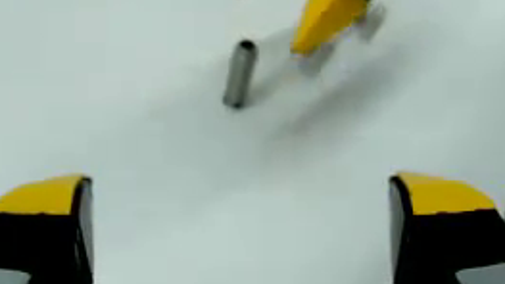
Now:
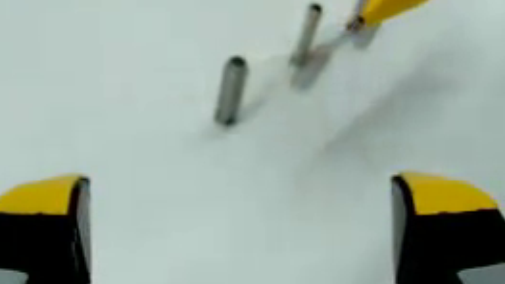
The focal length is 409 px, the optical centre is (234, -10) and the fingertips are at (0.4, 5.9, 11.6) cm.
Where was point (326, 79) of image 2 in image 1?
[331, 66]
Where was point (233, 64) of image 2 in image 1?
[242, 46]
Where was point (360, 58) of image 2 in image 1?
[364, 47]
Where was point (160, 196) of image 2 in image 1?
[166, 181]
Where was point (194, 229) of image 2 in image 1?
[200, 213]
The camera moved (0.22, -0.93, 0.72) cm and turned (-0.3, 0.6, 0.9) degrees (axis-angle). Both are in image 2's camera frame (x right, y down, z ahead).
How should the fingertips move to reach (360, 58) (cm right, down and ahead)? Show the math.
Match in image 1: (364, 47)
Lens distortion: too large to triangulate
Depth: about 34.9 cm
Right of the camera: about 11.2 cm
Down from the camera: about 6.1 cm
From the fingertips = (right, down, depth) - fingertips = (11.2, 6.1, 34.9) - (0.4, 5.9, 11.6) = (10.8, 0.2, 23.3) cm
Would closing now pinch that exact spot? no
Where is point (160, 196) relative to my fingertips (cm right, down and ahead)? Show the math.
Match in image 1: (166, 181)
Lens distortion: too large to triangulate
Depth: about 21.9 cm
Right of the camera: about -4.4 cm
Down from the camera: about 12.3 cm
From the fingertips = (right, down, depth) - fingertips = (-4.4, 12.3, 21.9) - (0.4, 5.9, 11.6) = (-4.8, 6.4, 10.3) cm
Would closing now pinch that exact spot? no
